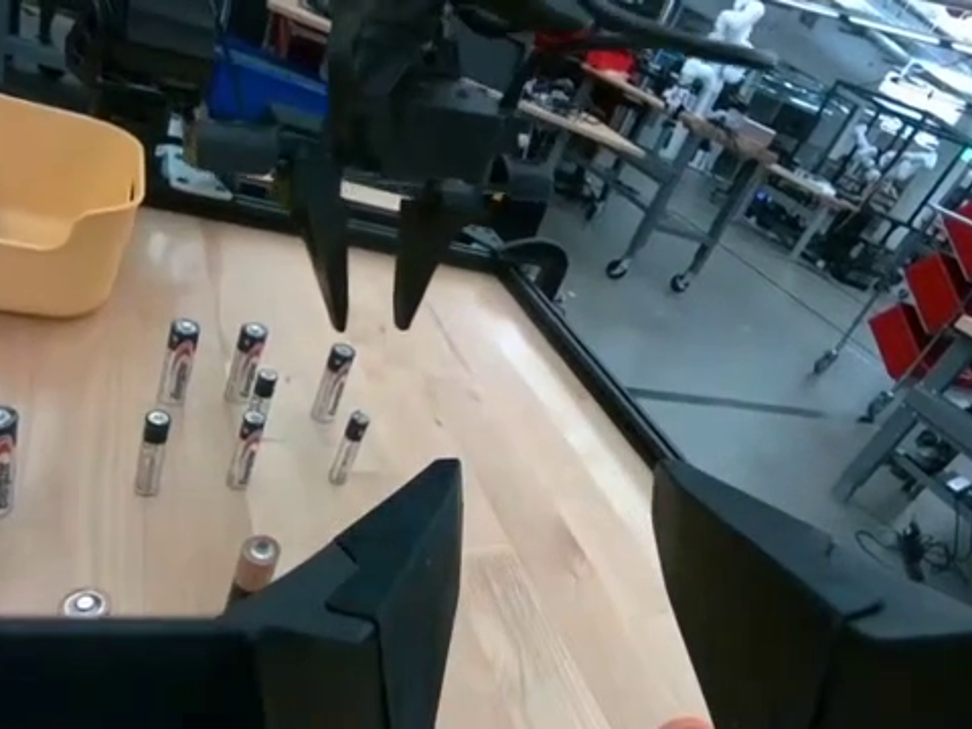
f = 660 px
If grasping right here misses the silvery battery at (x=254, y=335), should the retry be further to the left or right in the camera view?
A: right
B: left
Answer: B
After a quarter turn to the left, which edge would the silvery battery at (x=254, y=335) be closer to, the bottom or top?
A: bottom
B: top
Answer: A
